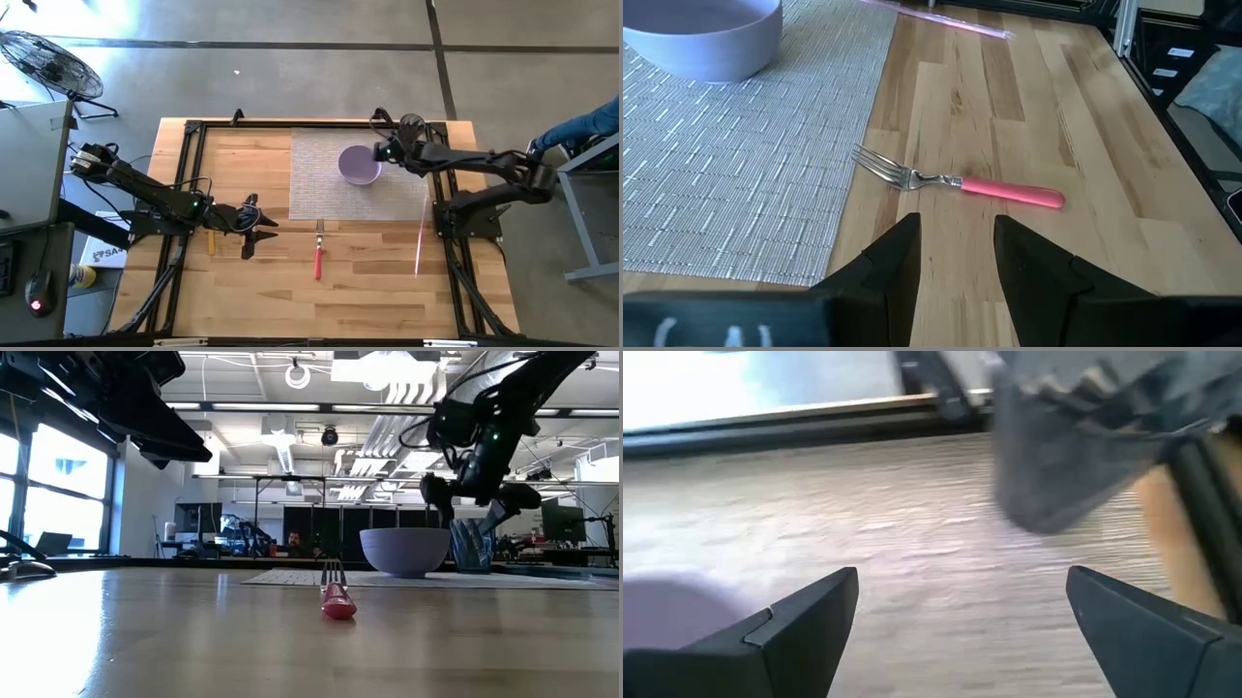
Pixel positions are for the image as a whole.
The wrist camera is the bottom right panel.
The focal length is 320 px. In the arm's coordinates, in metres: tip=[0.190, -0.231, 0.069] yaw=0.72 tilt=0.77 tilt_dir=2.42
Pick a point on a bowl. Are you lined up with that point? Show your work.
Bowl: at (665, 607)
Where the gripper would land if lowered vertically: (973, 611)
Error right in the image ≈ -0.194 m
Error up in the image ≈ 0.003 m
Image right, in the arm's axes = (cos(yaw), sin(yaw)) = (cos(0.72), sin(0.72)) = (0.752, 0.659)
Image up, in the arm's axes = (-sin(yaw), cos(yaw)) = (-0.659, 0.752)
Move = error right × image right + error up × image up = -0.194 × (0.752, 0.659) + 0.003 × (-0.659, 0.752) = (-0.148, -0.126) m
New position = tip + move = (0.190, -0.231) + (-0.148, -0.126) = (0.042, -0.357) m
Length of the move = √((-0.148)² + (-0.126)²) = 0.194 m
Lined up (within 0.02 m)? 0.194 ≥ 0.02, so no
